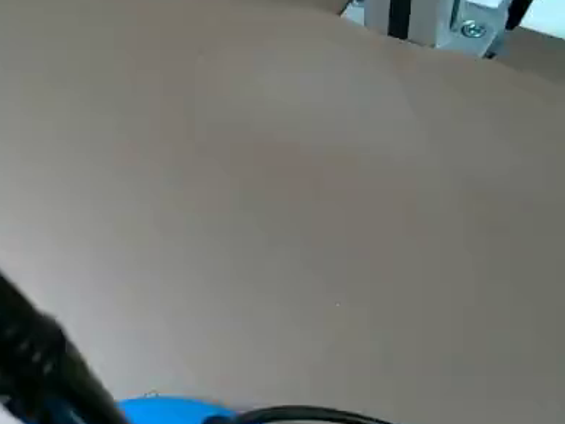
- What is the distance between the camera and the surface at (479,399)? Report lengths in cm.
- approx. 19.1 cm
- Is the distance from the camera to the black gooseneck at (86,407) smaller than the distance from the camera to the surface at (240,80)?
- yes
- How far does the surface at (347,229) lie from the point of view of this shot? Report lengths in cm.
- approx. 23.6 cm
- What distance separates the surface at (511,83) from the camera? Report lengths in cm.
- approx. 27.5 cm
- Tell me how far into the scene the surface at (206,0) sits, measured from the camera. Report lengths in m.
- approx. 0.337 m
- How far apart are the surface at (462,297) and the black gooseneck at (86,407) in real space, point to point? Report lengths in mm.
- approx. 170 mm
